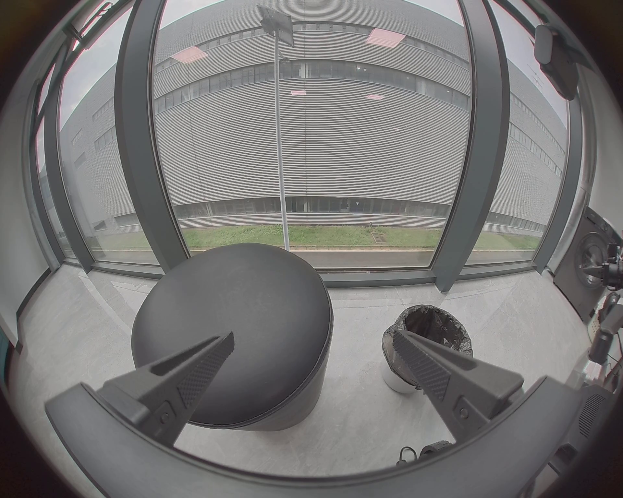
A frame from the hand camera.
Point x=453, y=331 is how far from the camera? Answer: 0.343 m
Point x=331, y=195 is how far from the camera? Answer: 0.644 m
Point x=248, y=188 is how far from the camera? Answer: 0.628 m
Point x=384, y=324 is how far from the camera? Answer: 0.619 m
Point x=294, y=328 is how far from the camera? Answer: 0.177 m
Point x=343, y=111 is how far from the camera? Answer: 0.468 m
